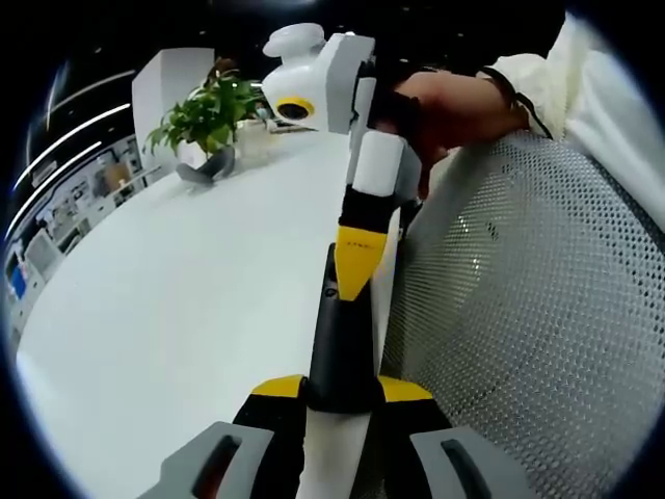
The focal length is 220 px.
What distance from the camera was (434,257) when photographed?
16.3 cm

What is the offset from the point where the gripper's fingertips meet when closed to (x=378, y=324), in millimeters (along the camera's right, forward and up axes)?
(28, 28, 8)

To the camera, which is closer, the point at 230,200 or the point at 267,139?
the point at 230,200

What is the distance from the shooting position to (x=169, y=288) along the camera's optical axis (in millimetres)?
190

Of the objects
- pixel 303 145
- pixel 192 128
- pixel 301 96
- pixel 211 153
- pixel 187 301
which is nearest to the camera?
pixel 301 96

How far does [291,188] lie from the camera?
37.7 centimetres

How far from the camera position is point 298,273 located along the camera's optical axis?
204mm

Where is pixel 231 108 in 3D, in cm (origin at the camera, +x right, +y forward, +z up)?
(-30.5, 42.4, 42.7)

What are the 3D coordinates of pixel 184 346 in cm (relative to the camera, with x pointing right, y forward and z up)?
(-13.3, 13.9, -6.7)

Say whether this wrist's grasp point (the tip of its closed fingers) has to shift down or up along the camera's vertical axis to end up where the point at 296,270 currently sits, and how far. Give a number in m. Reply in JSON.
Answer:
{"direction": "up", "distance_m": 0.046}

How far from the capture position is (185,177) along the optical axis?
40.2 centimetres

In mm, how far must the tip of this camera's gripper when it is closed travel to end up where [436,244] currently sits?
110

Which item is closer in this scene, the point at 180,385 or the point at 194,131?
the point at 180,385

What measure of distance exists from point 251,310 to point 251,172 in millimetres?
463

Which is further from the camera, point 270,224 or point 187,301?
point 270,224

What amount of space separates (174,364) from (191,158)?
0.649 m

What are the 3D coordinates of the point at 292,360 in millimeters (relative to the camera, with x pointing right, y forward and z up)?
(-35, 138, -65)

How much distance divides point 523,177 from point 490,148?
4.4 cm

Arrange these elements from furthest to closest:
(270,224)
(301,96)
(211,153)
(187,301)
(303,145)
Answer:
(303,145), (211,153), (270,224), (187,301), (301,96)

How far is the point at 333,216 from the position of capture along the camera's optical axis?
288mm

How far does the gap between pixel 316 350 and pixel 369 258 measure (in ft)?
0.210

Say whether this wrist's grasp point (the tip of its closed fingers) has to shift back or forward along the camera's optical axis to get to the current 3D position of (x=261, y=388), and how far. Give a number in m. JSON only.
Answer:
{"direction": "back", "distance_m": 0.036}

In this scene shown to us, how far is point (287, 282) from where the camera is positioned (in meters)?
0.196

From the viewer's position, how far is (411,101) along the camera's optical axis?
87 mm

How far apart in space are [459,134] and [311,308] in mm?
174

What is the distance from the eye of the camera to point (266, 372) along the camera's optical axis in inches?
5.11

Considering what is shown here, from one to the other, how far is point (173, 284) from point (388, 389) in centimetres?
24.3
